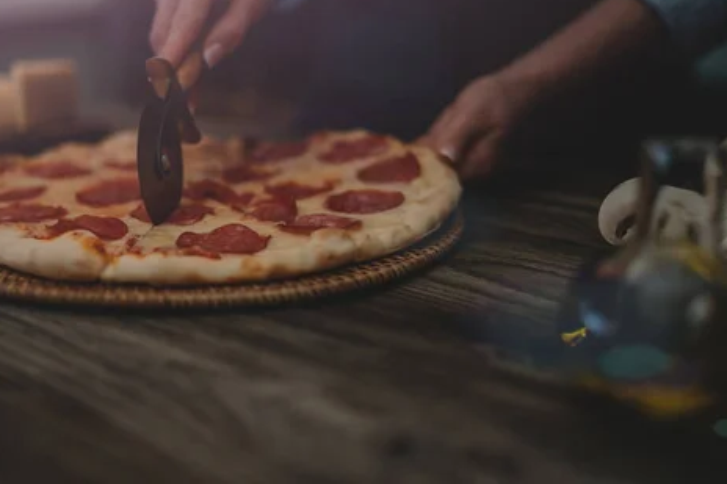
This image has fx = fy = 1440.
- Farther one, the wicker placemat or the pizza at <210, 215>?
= pizza
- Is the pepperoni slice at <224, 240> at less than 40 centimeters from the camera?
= No.
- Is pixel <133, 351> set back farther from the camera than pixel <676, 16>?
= No.
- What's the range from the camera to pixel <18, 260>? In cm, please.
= 80.9
